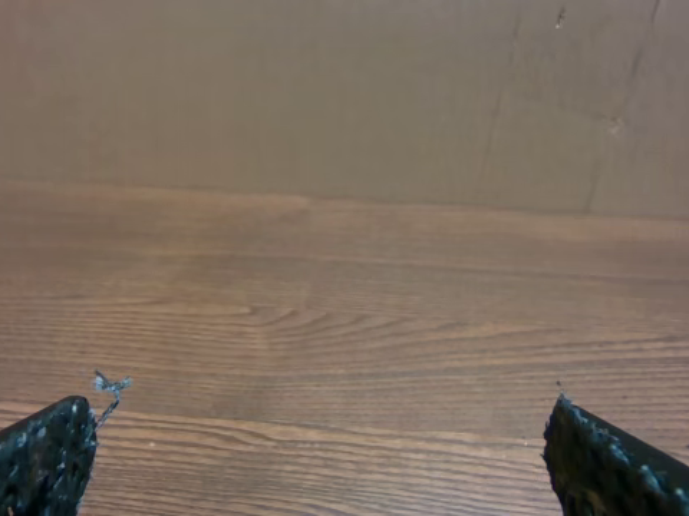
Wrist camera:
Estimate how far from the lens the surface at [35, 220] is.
About 20.4 in from the camera.
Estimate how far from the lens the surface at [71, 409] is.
About 3.3 in from the camera.
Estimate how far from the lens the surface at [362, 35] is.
About 20.9 in from the camera.
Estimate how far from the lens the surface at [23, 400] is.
About 11.7 in from the camera.
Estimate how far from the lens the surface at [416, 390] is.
About 13.0 in from the camera.
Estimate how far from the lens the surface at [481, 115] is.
About 22.5 in from the camera.
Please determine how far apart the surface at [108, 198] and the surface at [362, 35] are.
Around 14.6 in.
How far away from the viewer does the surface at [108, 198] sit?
I'd estimate 22.8 in.
